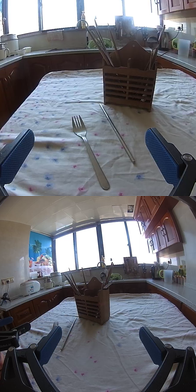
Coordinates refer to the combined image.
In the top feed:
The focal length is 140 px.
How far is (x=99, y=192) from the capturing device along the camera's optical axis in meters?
0.16

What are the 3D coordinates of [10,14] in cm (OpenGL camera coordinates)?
(-150.7, 144.1, -164.0)

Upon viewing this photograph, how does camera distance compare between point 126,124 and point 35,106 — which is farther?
point 35,106

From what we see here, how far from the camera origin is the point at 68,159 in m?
0.22

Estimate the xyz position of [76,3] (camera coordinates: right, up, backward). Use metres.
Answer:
(-0.308, 1.454, -1.691)

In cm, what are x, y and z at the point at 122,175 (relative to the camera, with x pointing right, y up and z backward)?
(4.1, -12.5, -19.0)

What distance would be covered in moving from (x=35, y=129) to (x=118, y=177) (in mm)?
213

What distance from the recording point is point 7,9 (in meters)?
1.57

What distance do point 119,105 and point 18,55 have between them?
1.55 m

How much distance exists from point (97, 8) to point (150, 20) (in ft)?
2.85

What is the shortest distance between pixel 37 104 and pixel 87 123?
19.1 centimetres

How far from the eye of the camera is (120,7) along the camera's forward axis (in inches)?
68.10

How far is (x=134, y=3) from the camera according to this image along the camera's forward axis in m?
1.70

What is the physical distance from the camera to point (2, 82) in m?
0.97

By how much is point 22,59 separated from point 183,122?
154.8 cm

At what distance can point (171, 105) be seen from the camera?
38.2cm

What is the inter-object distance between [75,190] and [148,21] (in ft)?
7.51

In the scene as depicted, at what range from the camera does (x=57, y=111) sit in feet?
1.20

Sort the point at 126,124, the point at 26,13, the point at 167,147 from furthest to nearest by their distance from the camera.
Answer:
the point at 26,13, the point at 126,124, the point at 167,147

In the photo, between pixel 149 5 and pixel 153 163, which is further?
pixel 149 5

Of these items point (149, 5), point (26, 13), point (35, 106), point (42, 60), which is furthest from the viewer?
point (26, 13)

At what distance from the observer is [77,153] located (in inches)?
9.23

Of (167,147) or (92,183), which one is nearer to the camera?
(167,147)
